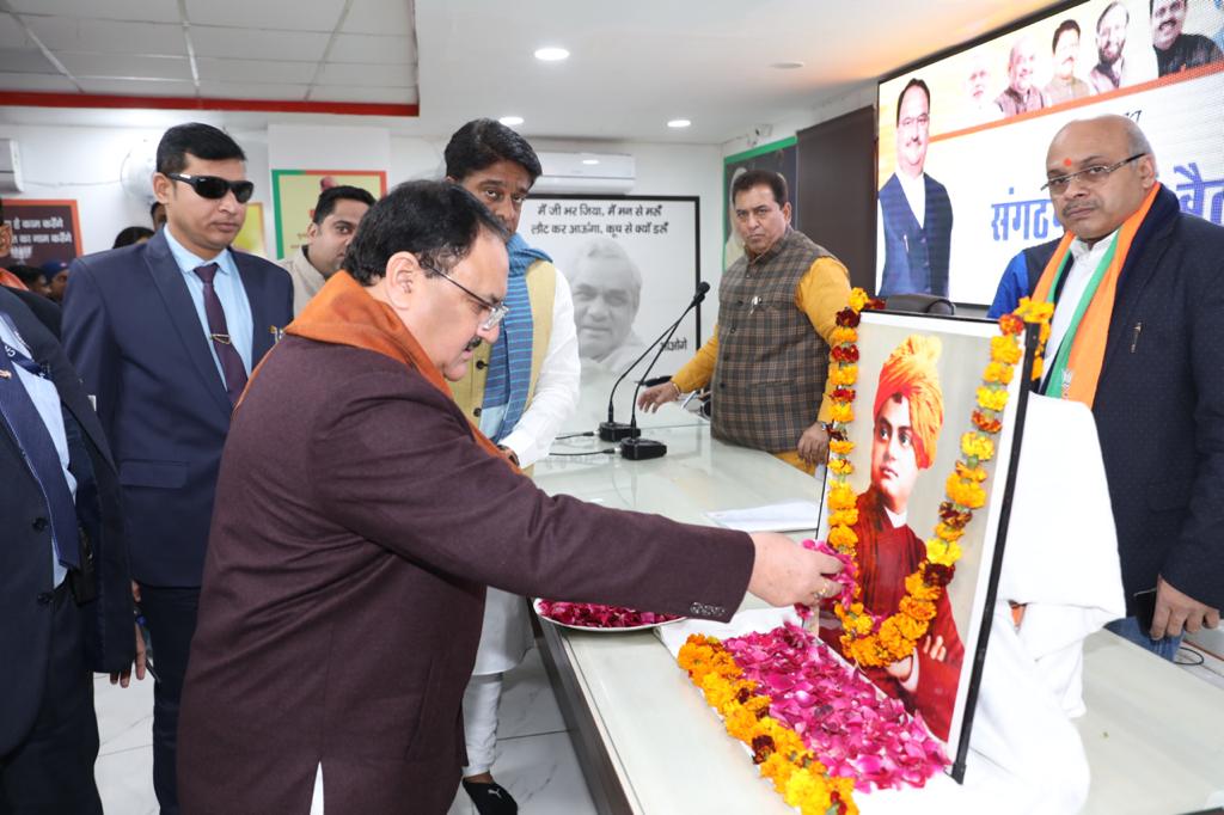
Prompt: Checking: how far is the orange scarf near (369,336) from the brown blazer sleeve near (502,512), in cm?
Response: 27 cm

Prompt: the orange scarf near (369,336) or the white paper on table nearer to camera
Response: the orange scarf

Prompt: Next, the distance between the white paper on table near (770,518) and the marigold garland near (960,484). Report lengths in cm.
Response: 97 cm

